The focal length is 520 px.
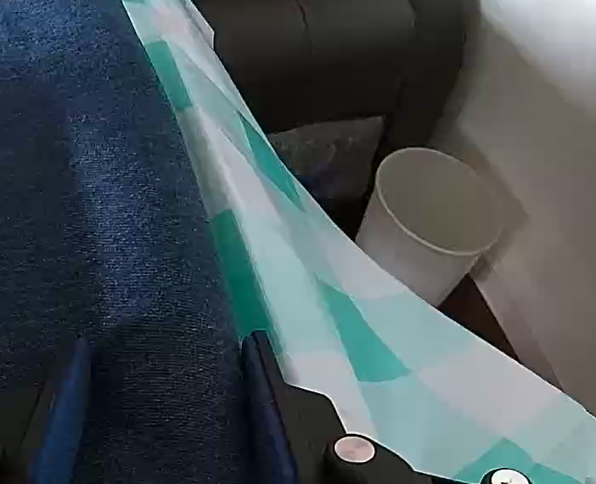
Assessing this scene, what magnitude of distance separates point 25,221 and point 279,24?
596mm

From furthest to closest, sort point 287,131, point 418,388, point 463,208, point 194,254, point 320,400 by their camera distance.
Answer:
point 463,208 > point 287,131 > point 418,388 > point 194,254 > point 320,400

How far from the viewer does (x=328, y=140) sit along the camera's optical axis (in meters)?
0.82

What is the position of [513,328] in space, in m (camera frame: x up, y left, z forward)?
(-0.160, -0.413, 0.925)

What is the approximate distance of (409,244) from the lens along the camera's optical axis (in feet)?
2.62

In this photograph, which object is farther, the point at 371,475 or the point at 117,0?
the point at 117,0

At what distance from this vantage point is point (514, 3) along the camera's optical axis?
74.4 centimetres

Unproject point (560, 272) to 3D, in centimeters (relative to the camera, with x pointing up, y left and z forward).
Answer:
(-5.2, -44.9, 80.5)

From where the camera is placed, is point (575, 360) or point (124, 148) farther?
point (575, 360)

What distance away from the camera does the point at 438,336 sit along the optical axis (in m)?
0.26

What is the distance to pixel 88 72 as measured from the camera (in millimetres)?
157

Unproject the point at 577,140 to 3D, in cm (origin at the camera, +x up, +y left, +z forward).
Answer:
(14.6, -44.1, 71.7)

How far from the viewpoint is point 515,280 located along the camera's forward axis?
905 millimetres

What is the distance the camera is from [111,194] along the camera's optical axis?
0.436ft

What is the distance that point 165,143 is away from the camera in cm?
14.6

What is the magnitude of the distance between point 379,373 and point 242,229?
0.10 meters

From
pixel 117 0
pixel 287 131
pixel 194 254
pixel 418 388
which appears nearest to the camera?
pixel 194 254

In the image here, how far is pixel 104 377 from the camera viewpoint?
0.341 feet

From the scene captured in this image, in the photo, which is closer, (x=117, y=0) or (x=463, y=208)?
(x=117, y=0)

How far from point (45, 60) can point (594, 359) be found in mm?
875

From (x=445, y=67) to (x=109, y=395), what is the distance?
83.4cm

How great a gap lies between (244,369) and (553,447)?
158 millimetres
